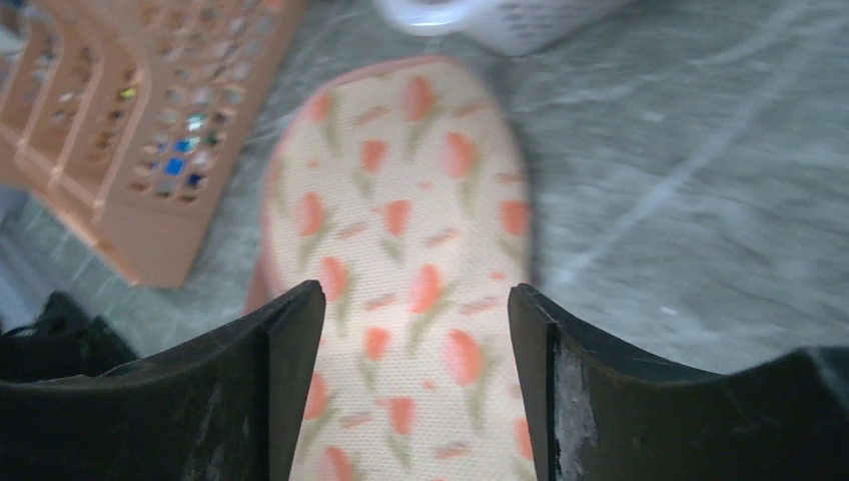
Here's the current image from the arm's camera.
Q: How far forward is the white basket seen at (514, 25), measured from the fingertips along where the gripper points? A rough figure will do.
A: Approximately 0.17 m.
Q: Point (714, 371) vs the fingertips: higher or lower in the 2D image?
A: Lower.
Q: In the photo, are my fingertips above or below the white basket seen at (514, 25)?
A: Below.
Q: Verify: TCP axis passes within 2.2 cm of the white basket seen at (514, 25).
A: No
